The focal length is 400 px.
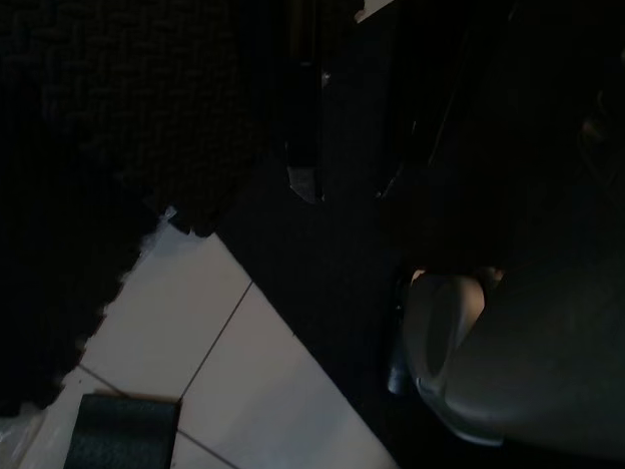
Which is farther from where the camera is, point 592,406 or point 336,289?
point 336,289

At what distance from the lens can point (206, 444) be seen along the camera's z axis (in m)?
0.507

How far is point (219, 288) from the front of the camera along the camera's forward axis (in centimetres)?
57.2

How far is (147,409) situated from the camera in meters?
0.510

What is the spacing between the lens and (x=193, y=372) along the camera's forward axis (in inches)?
21.08

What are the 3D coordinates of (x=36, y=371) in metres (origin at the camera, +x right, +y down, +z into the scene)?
(-0.350, 0.174, 0.501)

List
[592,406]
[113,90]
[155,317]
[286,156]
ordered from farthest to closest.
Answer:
[155,317] → [113,90] → [592,406] → [286,156]

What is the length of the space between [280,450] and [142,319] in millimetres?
260

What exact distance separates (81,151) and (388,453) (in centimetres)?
52.4

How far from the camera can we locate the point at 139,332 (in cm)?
55.4

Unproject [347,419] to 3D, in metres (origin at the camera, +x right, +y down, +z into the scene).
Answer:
(0.046, 0.242, 0.514)

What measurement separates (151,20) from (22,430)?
1.726 feet

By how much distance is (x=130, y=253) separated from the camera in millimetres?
573

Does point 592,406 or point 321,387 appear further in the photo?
point 321,387

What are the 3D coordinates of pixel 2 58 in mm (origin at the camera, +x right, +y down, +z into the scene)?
(-261, -148, 338)

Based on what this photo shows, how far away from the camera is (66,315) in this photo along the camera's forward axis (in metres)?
0.516

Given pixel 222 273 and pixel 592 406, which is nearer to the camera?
pixel 592 406

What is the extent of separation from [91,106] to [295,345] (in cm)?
37.5

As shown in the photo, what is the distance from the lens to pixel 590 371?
12.7cm

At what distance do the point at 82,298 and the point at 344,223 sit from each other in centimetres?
38.1

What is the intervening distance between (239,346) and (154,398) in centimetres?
13.0

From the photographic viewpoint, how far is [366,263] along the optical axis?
23.40 inches

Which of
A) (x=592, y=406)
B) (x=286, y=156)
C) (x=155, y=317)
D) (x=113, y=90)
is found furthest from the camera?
(x=155, y=317)
